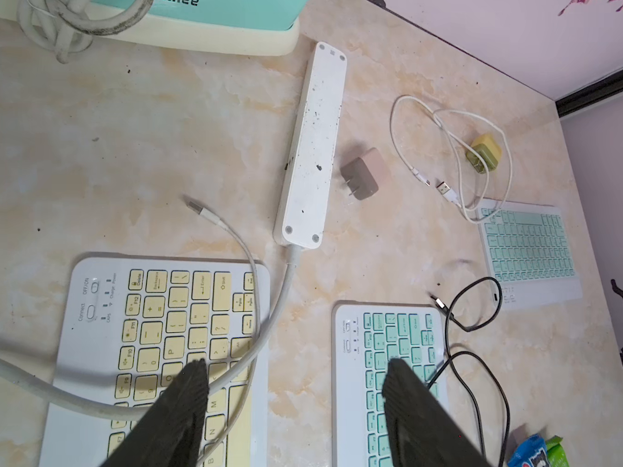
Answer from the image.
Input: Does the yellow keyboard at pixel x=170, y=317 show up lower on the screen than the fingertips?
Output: no
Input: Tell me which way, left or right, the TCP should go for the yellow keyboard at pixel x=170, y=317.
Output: left
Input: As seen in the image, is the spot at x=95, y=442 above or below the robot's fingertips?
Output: below
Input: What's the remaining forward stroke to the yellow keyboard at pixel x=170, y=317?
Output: 4.4in
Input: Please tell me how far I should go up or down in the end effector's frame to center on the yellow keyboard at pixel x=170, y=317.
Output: down 3.6in
